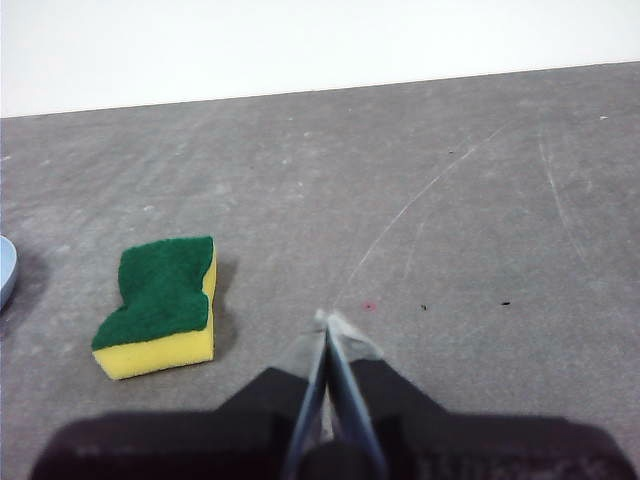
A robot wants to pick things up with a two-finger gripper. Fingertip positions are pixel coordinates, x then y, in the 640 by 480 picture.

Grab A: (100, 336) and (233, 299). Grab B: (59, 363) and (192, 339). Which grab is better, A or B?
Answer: A

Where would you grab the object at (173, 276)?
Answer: [[105, 315], [231, 301]]

